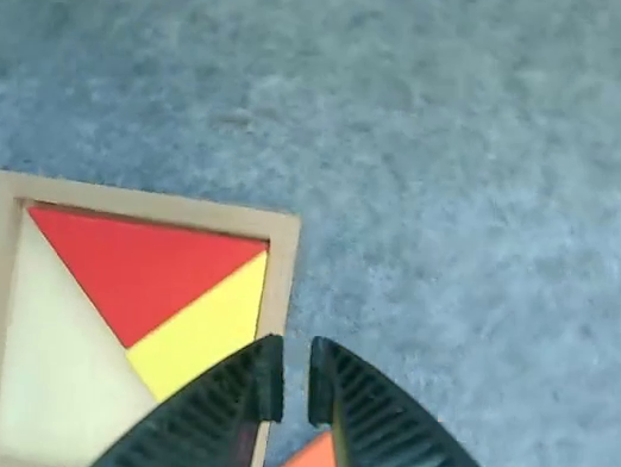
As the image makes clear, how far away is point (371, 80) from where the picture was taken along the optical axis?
0.209 metres

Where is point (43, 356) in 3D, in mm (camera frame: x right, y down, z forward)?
(-107, 49, 216)

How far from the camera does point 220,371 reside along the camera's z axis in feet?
0.352

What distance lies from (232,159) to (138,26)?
2.54 inches

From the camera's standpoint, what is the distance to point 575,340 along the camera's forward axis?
7.90 inches

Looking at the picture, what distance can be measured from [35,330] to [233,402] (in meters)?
0.151

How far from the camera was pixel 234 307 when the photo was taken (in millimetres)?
204

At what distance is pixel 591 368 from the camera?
20.0 centimetres

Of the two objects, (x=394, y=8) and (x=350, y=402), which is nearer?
(x=350, y=402)

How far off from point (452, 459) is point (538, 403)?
134mm

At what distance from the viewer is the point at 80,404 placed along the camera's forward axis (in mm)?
214

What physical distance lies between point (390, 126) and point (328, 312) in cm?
7.6

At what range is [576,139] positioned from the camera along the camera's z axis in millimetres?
202

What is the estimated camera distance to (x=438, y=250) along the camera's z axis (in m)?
0.205

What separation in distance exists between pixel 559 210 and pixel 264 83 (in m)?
0.123

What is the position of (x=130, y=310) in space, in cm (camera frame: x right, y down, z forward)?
(-6.9, 3.0, 20.7)

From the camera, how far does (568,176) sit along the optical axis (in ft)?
0.662

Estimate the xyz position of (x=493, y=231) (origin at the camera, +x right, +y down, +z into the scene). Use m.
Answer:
(0.070, -0.001, 0.204)

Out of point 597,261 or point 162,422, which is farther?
point 597,261

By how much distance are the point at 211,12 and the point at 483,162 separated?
0.121 m

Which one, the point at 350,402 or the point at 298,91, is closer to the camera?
the point at 350,402
